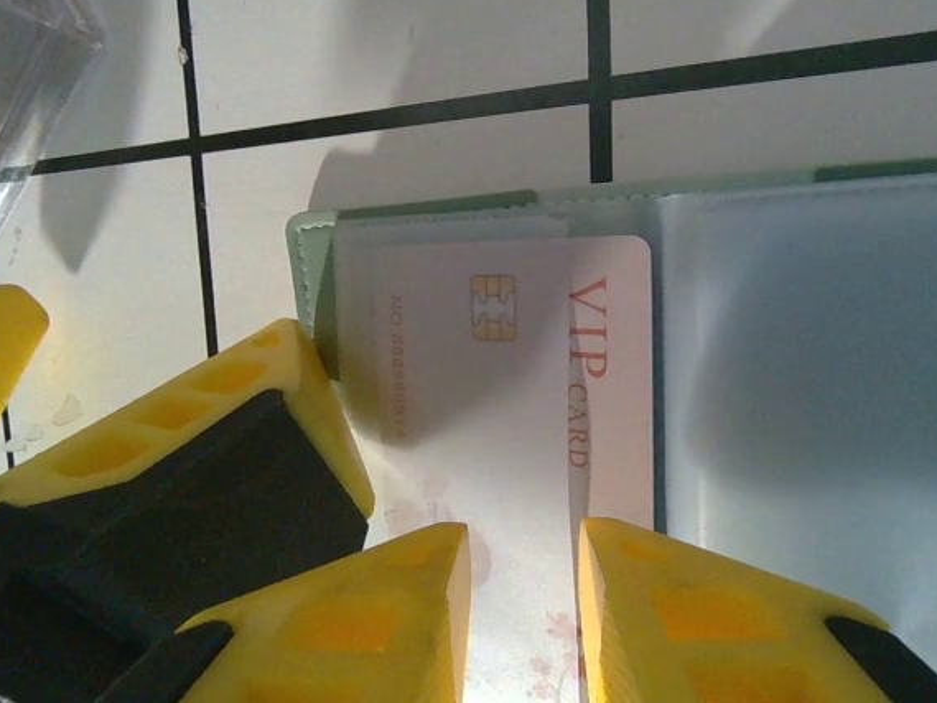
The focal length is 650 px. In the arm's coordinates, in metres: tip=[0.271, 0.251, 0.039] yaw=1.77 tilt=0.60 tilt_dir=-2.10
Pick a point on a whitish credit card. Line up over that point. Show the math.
Whitish credit card: at (509, 356)
Going straight down, the gripper lands at: (573, 509)
Gap right in the picture ~ -0.010 m
Gap up in the picture ~ 0.026 m
Picture right, in the arm's axes = (cos(yaw), sin(yaw)) = (cos(1.77), sin(1.77)) = (-0.198, 0.980)
Picture up, in the arm's axes = (-sin(yaw), cos(yaw)) = (-0.980, -0.198)
Move = gap right * picture right + gap up * picture up = -0.010 * (-0.198, 0.980) + 0.026 * (-0.980, -0.198) = (-0.024, -0.015) m
New position = tip + move = (0.271, 0.251) + (-0.024, -0.015) = (0.247, 0.236) m
Length of the move = sqrt((-0.024)**2 + (-0.015)**2) = 0.028 m
Lined up to begin with (within 0.02 m)? 0.028 >= 0.02, so no
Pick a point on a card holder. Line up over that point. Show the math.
Card holder: at (840, 407)
Going straight down, the gripper lands at: (573, 509)
Gap right in the picture ~ 0.040 m
Gap up in the picture ~ 0.021 m
Picture right, in the arm's axes = (cos(yaw), sin(yaw)) = (cos(1.77), sin(1.77)) = (-0.198, 0.980)
Picture up, in the arm's axes = (-sin(yaw), cos(yaw)) = (-0.980, -0.198)
Move = gap right * picture right + gap up * picture up = 0.040 * (-0.198, 0.980) + 0.021 * (-0.980, -0.198) = (-0.029, 0.035) m
New position = tip + move = (0.271, 0.251) + (-0.029, 0.035) = (0.242, 0.286) m
Length of the move = sqrt((-0.029)**2 + 0.035**2) = 0.045 m
Lined up to begin with (within 0.02 m)? 0.045 >= 0.02, so no
